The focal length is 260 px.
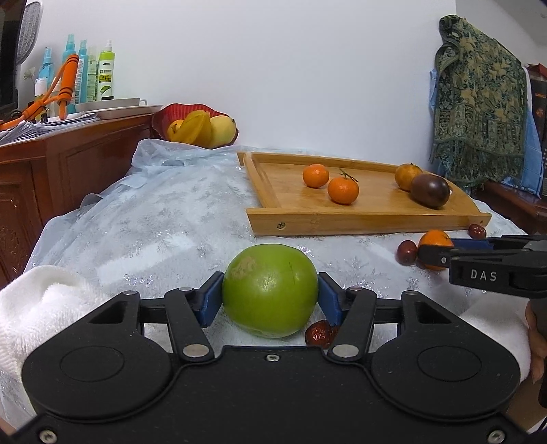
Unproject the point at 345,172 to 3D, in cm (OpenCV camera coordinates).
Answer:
(13.8, -8.0, 46.0)

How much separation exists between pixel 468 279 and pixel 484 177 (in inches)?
33.01

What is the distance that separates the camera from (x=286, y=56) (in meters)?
0.66

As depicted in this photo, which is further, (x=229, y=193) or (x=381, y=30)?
(x=381, y=30)

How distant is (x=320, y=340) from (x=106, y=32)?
97.6 centimetres

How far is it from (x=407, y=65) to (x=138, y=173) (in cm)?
88.3

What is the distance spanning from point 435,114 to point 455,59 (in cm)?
24.2

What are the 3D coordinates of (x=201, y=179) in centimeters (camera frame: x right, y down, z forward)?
(-10.8, -5.4, 37.6)

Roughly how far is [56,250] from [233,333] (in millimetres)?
205

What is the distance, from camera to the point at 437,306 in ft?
0.25

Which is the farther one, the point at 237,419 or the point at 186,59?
the point at 186,59

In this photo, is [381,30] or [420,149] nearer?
[381,30]

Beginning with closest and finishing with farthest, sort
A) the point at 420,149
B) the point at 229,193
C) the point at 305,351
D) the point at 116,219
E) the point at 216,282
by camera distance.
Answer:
the point at 305,351, the point at 216,282, the point at 116,219, the point at 229,193, the point at 420,149

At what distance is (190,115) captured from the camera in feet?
1.68

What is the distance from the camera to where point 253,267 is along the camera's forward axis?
0.13 metres

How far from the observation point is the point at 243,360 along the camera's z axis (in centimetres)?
5.8

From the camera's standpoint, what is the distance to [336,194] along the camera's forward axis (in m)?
0.30

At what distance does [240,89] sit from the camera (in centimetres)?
69.6

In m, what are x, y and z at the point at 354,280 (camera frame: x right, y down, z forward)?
(0.068, 0.054, 0.201)

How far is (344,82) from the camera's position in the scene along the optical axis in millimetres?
707

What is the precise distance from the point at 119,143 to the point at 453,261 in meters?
0.53

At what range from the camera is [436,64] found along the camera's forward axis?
66.4 cm

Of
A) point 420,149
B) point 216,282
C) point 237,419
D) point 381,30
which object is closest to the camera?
point 237,419
